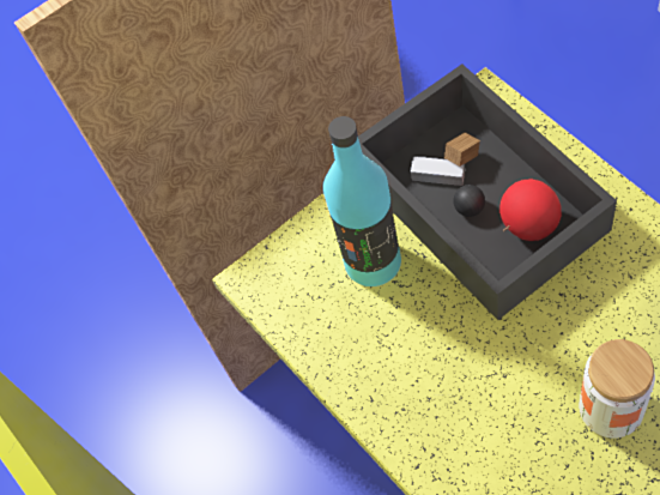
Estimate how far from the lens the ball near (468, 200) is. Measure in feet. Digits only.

4.4

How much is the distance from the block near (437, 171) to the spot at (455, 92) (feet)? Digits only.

0.4

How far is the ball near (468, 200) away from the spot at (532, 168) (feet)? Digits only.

0.4

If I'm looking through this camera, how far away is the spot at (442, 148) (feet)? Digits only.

4.7

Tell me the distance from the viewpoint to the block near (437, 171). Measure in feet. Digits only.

4.6

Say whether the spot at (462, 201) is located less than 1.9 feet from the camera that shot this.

no

